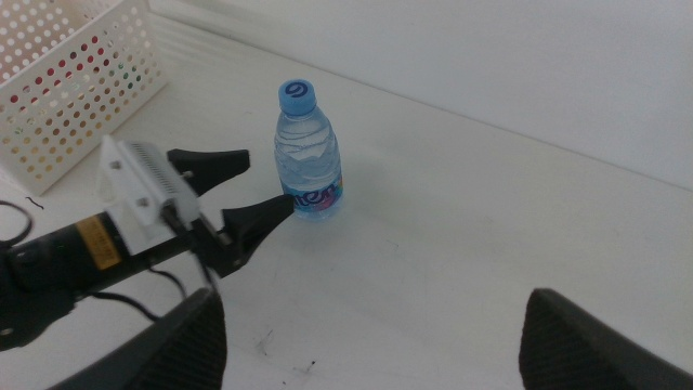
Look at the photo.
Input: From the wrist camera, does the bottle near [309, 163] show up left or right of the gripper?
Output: Looks like left.
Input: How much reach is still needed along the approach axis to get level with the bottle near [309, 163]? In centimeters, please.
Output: 35 cm or so.
